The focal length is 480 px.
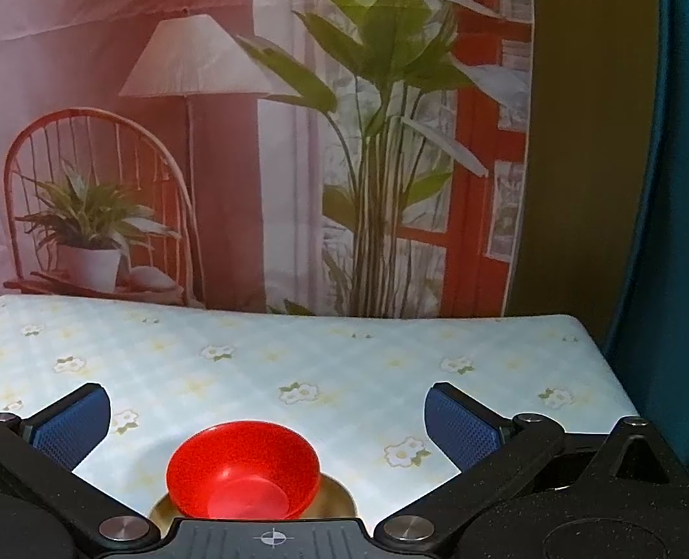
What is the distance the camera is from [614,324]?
0.796 meters

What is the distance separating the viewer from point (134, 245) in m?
0.781

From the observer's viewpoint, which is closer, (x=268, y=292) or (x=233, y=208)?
(x=233, y=208)

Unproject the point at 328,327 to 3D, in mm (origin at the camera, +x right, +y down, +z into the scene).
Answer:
(-22, 69, 695)

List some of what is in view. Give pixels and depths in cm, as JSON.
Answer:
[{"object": "gold plate", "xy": [334, 501], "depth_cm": 36.1}, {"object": "red bowl", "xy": [244, 478], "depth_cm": 39.8}]

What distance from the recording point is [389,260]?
2.448 ft

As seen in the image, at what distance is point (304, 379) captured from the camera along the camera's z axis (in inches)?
22.85

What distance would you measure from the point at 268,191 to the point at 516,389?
0.453 metres

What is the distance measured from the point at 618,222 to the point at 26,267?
112.1cm

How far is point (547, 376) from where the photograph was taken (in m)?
0.582

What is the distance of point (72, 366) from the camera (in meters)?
0.564

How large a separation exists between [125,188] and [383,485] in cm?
61.2

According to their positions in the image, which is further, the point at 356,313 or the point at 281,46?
the point at 356,313

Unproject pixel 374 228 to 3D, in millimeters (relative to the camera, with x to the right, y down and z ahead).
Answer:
(45, -75, 728)

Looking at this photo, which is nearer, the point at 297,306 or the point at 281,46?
the point at 281,46

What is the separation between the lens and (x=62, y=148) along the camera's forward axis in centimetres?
71.1

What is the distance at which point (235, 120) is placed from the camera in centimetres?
67.4

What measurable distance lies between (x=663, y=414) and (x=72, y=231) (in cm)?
95.5
